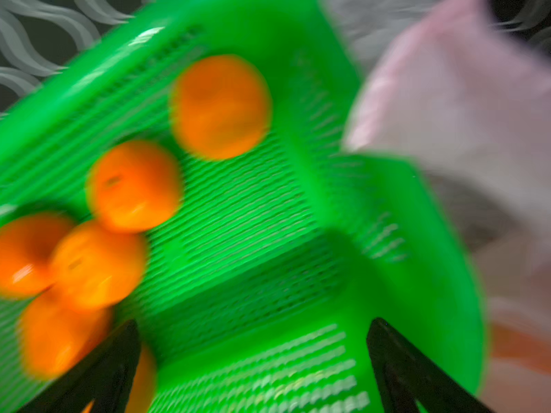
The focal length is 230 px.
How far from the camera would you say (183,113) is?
0.155 meters

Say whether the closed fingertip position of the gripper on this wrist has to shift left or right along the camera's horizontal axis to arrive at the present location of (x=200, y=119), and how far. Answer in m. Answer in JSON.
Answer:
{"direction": "left", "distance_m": 0.045}

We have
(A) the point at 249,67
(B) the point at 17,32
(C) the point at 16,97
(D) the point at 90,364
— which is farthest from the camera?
(C) the point at 16,97

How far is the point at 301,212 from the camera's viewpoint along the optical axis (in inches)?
8.28

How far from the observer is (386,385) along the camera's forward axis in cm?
9.0

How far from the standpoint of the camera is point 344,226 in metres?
0.199

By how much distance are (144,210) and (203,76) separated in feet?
0.360

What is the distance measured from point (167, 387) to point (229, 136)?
0.234 meters

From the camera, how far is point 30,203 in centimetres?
21.1

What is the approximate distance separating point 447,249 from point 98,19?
1.099 ft

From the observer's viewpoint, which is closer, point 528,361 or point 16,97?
point 528,361

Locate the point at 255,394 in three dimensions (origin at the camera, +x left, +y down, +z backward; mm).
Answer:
(19, 157, -209)

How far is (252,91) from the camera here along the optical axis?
15.8 centimetres

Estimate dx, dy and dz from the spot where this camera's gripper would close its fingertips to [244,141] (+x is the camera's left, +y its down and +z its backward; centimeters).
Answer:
(1.7, -9.5, -7.6)

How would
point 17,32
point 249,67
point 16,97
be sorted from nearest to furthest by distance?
point 249,67 → point 17,32 → point 16,97

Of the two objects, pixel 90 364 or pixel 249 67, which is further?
pixel 249 67

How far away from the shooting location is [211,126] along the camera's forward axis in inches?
6.21

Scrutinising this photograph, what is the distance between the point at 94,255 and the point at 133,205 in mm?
60

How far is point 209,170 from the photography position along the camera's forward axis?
223 mm

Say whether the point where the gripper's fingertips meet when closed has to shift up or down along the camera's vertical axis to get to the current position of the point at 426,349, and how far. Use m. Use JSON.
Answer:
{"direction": "down", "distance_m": 0.030}

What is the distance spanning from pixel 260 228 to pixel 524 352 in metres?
0.212

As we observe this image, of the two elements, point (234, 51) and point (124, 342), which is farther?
point (234, 51)

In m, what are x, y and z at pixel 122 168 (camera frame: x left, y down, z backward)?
(0.125, -0.029, -0.178)

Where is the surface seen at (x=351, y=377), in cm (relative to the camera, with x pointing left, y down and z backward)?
(-6.2, 13.1, -19.8)

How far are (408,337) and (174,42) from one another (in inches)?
9.86

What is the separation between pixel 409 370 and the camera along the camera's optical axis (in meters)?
0.077

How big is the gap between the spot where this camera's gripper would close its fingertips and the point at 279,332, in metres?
0.129
